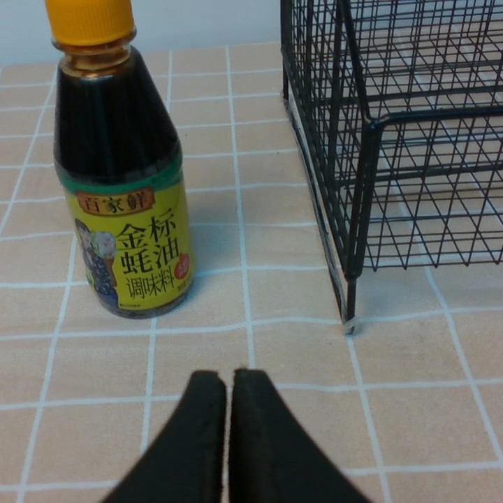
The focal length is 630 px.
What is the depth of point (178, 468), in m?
0.081
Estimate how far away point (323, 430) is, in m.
0.261
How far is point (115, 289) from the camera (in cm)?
30.3
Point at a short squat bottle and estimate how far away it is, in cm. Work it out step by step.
Position in the image: (121, 181)
Edges: (55, 162), (181, 148)
Apparent size = √((181 - 55)² + (162 - 148)²) = 127 px
Actual size ≈ 5.5 cm
Depth = focal length · actual size / apparent size = 630 · 5.5 / 127 = 27.3 cm
